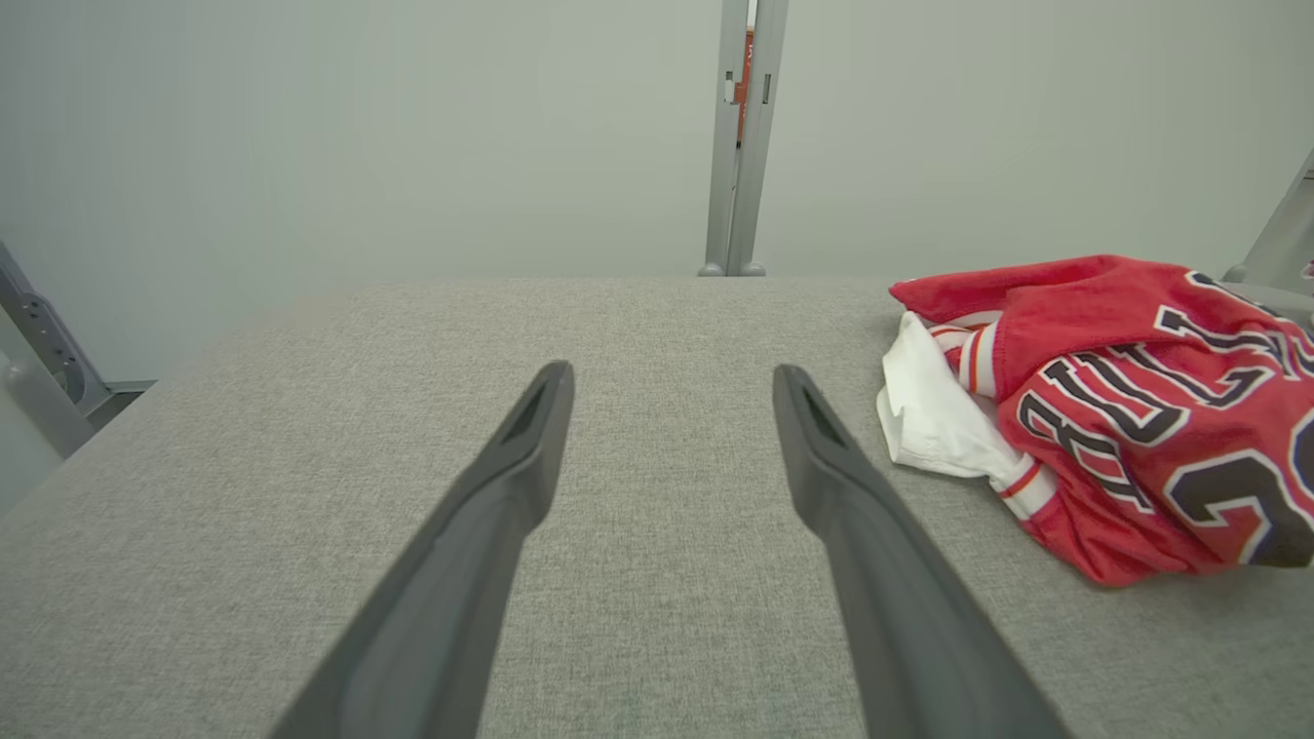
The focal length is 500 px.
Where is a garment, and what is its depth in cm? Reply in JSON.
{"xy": [1143, 373], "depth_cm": 20.0}
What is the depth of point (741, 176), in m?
0.708
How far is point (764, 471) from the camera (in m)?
0.240
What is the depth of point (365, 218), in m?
0.688
